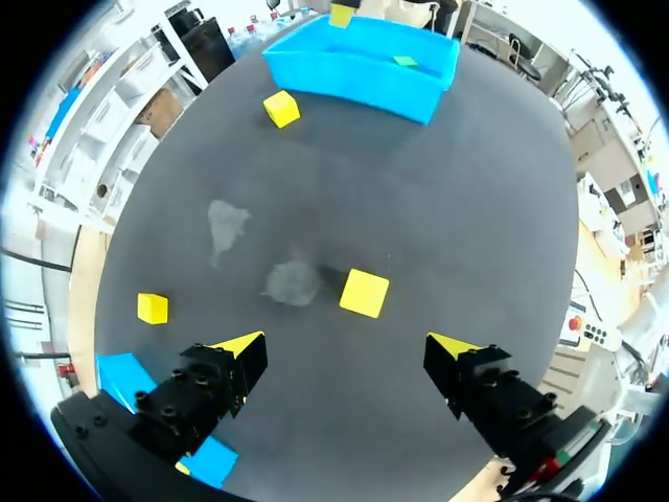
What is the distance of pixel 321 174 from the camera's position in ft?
0.700

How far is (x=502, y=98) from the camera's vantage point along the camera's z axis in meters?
0.235

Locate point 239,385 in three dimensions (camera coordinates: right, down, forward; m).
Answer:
(-0.045, 0.056, 0.076)

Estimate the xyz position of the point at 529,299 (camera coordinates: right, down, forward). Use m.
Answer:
(0.209, 0.050, 0.181)

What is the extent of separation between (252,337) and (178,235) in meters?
0.200

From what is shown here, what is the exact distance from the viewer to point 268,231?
205mm

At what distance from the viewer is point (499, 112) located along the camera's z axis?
0.228 metres

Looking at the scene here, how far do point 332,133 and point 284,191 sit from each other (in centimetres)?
8.9

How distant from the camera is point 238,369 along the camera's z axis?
0.078 m

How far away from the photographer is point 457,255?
0.634 feet

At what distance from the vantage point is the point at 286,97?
0.203 meters

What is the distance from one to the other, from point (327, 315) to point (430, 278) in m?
0.098

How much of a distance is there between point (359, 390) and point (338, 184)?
19.9cm

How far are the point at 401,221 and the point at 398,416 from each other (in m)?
0.193

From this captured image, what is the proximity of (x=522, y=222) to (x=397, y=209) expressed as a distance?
15.9 cm

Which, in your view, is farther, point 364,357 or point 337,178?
point 337,178

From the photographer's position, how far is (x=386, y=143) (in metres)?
0.217

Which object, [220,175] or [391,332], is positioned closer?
[391,332]

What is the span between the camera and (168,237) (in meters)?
0.211

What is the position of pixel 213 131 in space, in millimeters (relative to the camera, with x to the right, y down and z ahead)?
(-187, -178, 237)

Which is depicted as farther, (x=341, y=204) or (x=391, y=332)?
(x=341, y=204)
